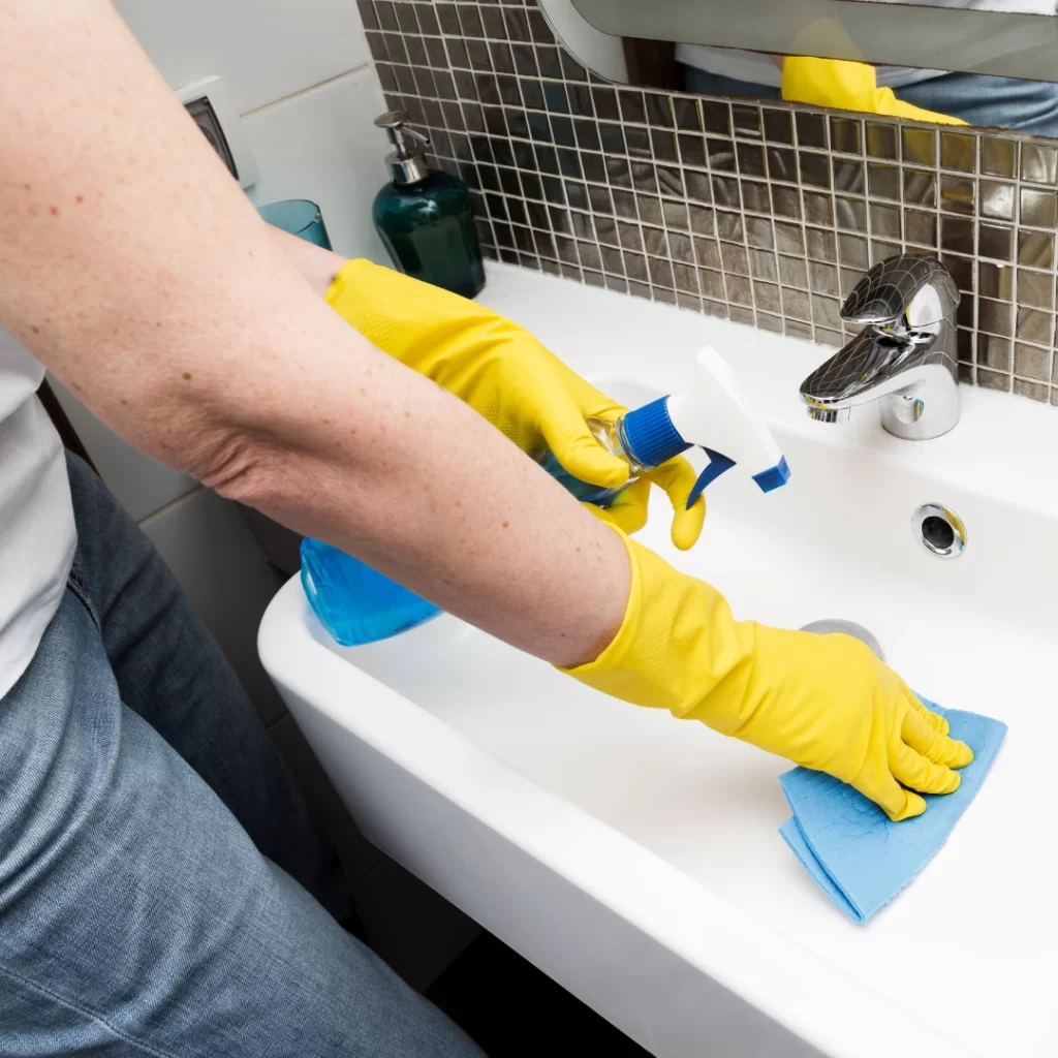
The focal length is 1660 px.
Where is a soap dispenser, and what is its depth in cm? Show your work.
Location: (427, 216)
Endpoints: (384, 115), (465, 297)
Apparent size = √((465 - 384)² + (297 - 115)²) = 199 px
Physical size ≈ 17.3 cm
Distance from the camera = focal length · physical size / apparent size = 1660 · 17.3 / 199 = 144.3 cm
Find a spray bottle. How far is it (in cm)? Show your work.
Location: (687, 431)
Endpoints: (540, 463), (763, 423)
Apparent size = √((763 - 540)² + (463 - 423)²) = 227 px
Physical size ≈ 13.8 cm
Distance from the camera = focal length · physical size / apparent size = 1660 · 13.8 / 227 = 100.9 cm
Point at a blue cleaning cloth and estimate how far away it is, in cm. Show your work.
Location: (870, 833)
Endpoints: (808, 871), (1005, 734)
Apparent size = √((1005 - 808)² + (871 - 734)²) = 240 px
Physical size ≈ 15.2 cm
Distance from the camera = focal length · physical size / apparent size = 1660 · 15.2 / 240 = 105.1 cm
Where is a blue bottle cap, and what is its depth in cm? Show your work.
Location: (652, 434)
Endpoints: (644, 405), (660, 464)
Apparent size = √((660 - 644)² + (464 - 405)²) = 61 px
Physical size ≈ 3.9 cm
Distance from the camera = focal length · physical size / apparent size = 1660 · 3.9 / 61 = 106.1 cm
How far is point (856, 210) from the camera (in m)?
1.179
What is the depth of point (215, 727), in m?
1.333
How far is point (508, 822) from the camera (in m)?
1.013
